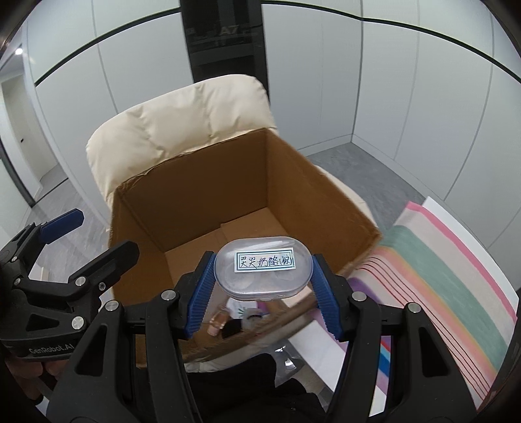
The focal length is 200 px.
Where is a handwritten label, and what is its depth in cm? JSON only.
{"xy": [266, 260], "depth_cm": 11.3}
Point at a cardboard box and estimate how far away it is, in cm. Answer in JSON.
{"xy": [248, 185], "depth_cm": 42.9}
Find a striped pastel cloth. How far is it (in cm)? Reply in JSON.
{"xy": [420, 263], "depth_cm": 31.7}
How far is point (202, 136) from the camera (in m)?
0.502
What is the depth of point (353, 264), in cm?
17.9
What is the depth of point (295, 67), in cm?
89.8
